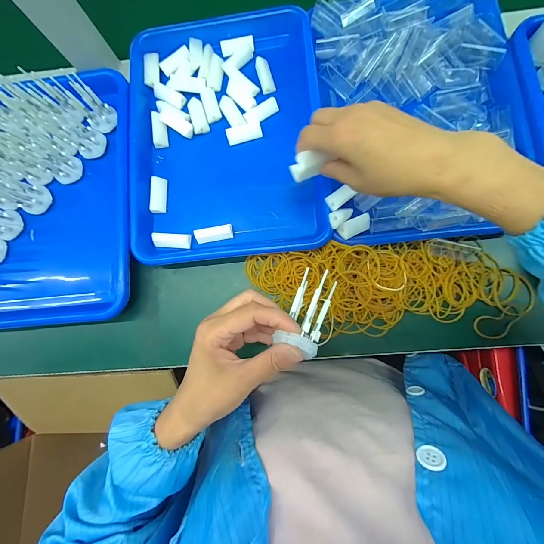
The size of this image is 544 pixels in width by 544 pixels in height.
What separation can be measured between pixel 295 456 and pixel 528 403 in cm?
56.1

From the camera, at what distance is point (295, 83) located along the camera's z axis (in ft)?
1.232

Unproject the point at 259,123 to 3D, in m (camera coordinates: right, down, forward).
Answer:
(-0.016, -0.197, 0.362)

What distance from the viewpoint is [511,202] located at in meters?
0.173

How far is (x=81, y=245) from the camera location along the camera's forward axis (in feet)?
1.324

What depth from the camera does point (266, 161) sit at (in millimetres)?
369

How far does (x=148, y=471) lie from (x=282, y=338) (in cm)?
15.8

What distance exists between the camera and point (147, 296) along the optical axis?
364 mm

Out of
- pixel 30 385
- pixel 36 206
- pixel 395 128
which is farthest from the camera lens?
pixel 30 385

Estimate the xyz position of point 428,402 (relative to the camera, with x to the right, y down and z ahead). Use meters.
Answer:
(0.174, 0.144, 0.316)

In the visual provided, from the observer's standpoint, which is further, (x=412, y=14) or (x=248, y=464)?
(x=412, y=14)

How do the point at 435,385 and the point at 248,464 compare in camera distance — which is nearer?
the point at 248,464

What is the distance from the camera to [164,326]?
35.9 centimetres

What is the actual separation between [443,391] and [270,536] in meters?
0.277

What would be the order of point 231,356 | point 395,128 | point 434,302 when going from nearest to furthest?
point 395,128 < point 231,356 < point 434,302

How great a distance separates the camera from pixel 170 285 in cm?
36.1

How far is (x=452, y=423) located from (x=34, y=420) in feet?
2.468

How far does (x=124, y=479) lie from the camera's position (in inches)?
9.34

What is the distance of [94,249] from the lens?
0.408m

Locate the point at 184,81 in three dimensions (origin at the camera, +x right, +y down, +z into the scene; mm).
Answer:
(-120, -264, 379)

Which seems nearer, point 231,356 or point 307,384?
point 231,356

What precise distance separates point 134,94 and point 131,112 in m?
0.031

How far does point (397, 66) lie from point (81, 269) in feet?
1.656
